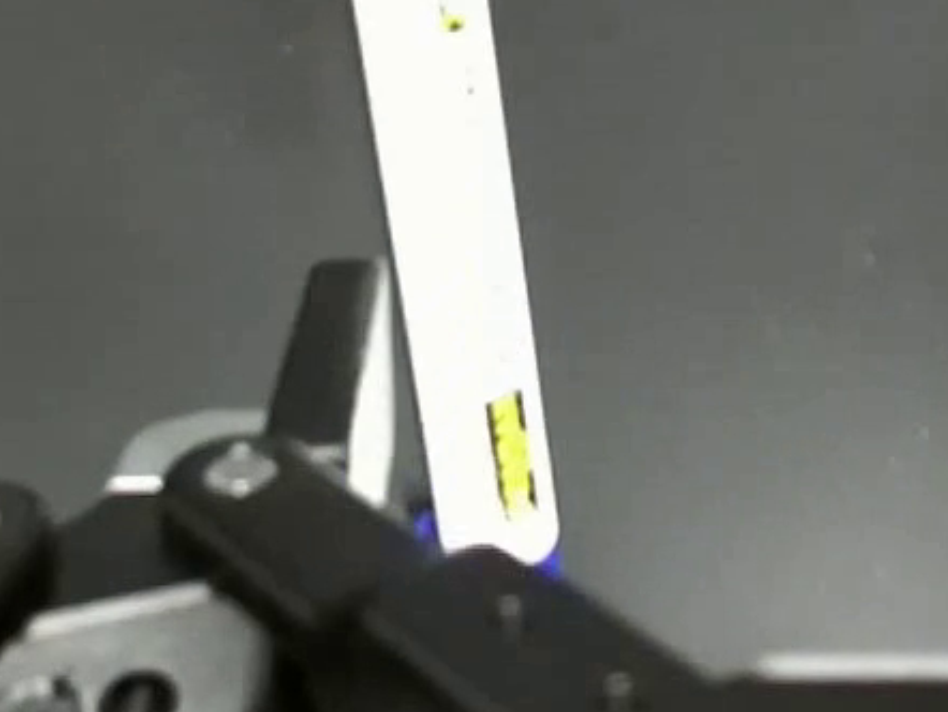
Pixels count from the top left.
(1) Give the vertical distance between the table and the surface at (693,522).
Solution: 0 cm.
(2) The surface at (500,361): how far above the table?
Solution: 2 cm.
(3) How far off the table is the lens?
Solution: 19 cm.
